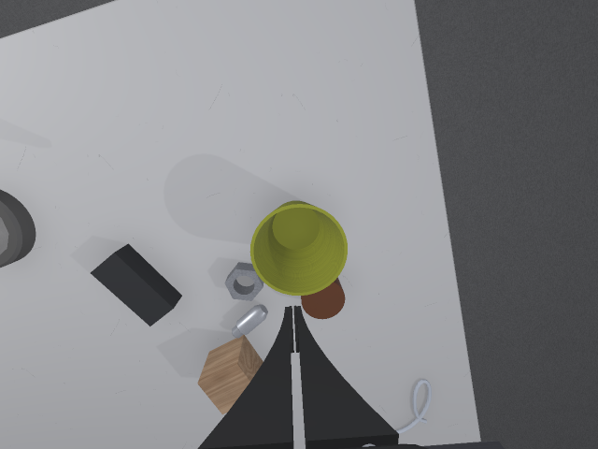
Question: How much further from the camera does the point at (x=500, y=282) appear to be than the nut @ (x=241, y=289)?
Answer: 92.0 cm more distance.

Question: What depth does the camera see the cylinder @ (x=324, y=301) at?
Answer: Somewhere near 32.0 cm.

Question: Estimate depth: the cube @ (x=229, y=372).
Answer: About 32.1 cm from the camera.

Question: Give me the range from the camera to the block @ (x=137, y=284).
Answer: About 31.3 cm.

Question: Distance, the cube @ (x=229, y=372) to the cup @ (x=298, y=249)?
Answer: Around 16.0 cm, point to point.

